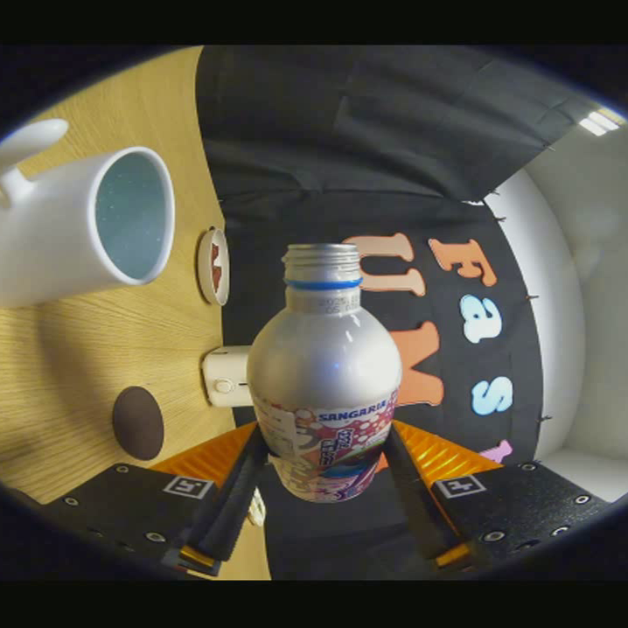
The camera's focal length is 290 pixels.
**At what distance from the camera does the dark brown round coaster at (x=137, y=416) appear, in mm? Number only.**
223

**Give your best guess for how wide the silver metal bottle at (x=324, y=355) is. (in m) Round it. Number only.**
0.06

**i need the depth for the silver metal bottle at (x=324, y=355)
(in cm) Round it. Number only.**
10

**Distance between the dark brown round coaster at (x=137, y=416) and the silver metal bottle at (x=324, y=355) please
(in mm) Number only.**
236

